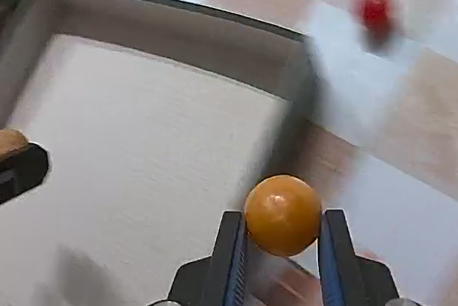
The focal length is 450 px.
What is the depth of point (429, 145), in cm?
20.4
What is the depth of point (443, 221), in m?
0.19
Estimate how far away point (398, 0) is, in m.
0.23
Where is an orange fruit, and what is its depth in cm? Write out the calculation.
Location: (281, 209)
Edge pixels: (260, 182), (305, 248)
Apparent span = sqrt((305 - 260)**2 + (248 - 182)**2) = 80 px
Real span ~ 2.1 cm
Distance from the camera = focal length * real span / apparent span = 450 * 2.1 / 80 = 11.8 cm
